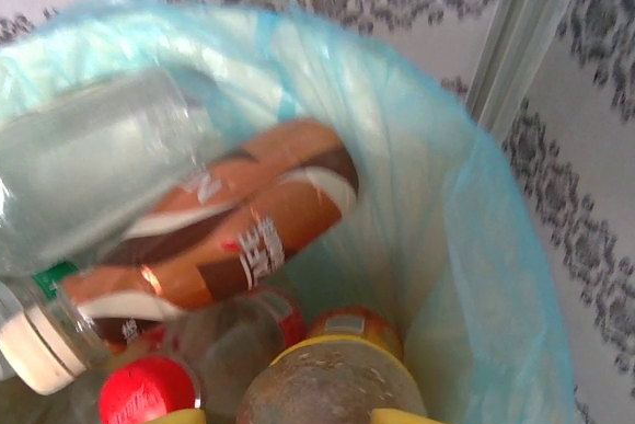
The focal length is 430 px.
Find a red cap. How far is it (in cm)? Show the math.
Position in the image: (151, 388)
Opposite edges: (100, 404), (189, 376)
Span in the image = √((189 − 100)² + (404 − 376)²) = 93 px
Actual span ≈ 3.1 cm
Distance from the camera = focal length × actual span ÷ span in the image = 430 × 3.1 ÷ 93 = 14.3 cm
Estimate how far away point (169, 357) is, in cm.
15.2
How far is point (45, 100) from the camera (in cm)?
21.5
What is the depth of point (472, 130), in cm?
14.6
